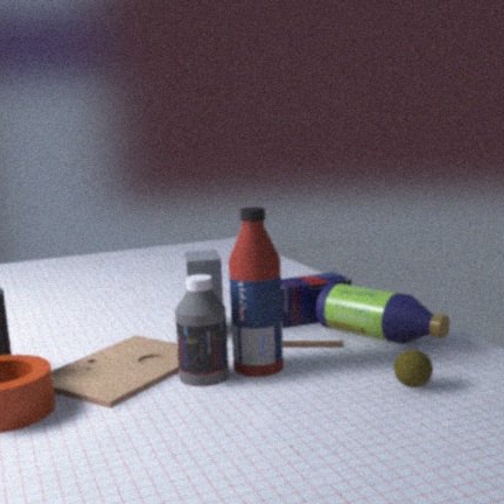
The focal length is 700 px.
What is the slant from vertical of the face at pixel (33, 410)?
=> ~0 deg
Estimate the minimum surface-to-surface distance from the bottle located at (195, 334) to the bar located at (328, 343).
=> ~10.0 centimeters
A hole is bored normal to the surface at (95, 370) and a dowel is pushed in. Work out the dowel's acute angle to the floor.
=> ~90 deg
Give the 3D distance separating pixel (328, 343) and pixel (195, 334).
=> ~21.7 centimeters
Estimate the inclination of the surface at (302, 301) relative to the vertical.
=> ~0 deg
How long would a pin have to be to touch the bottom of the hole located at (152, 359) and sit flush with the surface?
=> ~0.5 centimeters
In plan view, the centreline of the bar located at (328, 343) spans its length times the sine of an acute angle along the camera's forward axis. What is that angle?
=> ~4 deg
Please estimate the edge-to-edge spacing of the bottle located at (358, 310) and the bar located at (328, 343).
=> ~2.9 centimeters
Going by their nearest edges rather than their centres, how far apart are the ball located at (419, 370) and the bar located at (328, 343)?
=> ~13.2 centimeters
